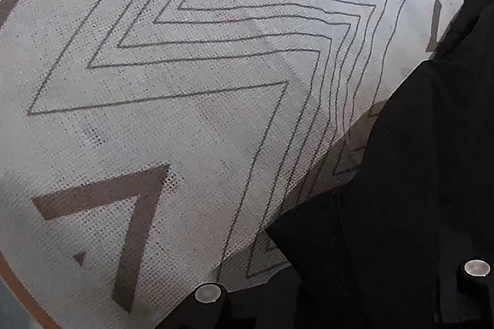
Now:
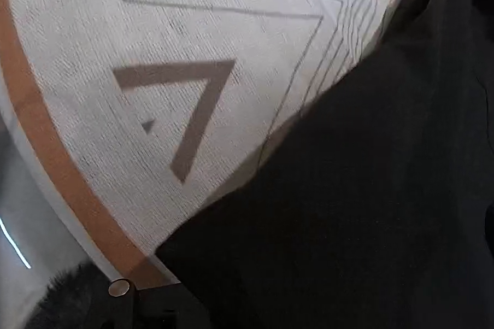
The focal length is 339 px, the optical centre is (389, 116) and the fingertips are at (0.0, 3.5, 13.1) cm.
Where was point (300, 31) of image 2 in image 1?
[259, 105]
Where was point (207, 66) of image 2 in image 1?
[134, 180]
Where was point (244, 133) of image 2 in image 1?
[193, 251]
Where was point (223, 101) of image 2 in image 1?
[160, 219]
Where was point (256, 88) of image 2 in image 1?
[201, 194]
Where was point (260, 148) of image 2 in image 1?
[218, 264]
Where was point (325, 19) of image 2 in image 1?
[293, 83]
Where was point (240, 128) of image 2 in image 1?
[186, 246]
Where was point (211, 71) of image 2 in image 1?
[140, 184]
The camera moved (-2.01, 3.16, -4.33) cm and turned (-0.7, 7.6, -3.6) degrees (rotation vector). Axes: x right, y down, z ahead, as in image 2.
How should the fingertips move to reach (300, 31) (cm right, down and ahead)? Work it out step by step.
Match in image 1: (259, 105)
Lens distortion: small
Without the rotation = (259, 105) rotated by (0.7, -7.6, 3.6) degrees = (205, 90)
Shift in x = 205 - 300 = -95 px
Pixels from centre = 205 - 389 = -184 px
Depth = (focal length * move right - pixels from centre * move ahead) / shift = (339 * (-2.01) - (-184) * (-4.33)) / (-95) = (-681.39 - 796.72) / (-95) = -1478.11 / (-95) = 15.6 cm
Right of the camera: about -4.3 cm
Down from the camera: about -4.1 cm
From the fingertips = (right, down, depth) - fingertips = (-4.3, -4.1, 15.6) - (0.0, 3.5, 13.1) = (-4.3, -7.6, 2.5) cm
Is that point where the fingertips would close? no
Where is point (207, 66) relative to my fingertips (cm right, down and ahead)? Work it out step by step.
Match in image 1: (134, 180)
Lens distortion: too large to triangulate
Estimated depth: about 11.3 cm
Right of the camera: about -6.8 cm
Down from the camera: about -1.9 cm
From the fingertips = (right, down, depth) - fingertips = (-6.8, -1.9, 11.3) - (0.0, 3.5, 13.1) = (-6.8, -5.4, -1.8) cm
Is that point where the fingertips would close? no
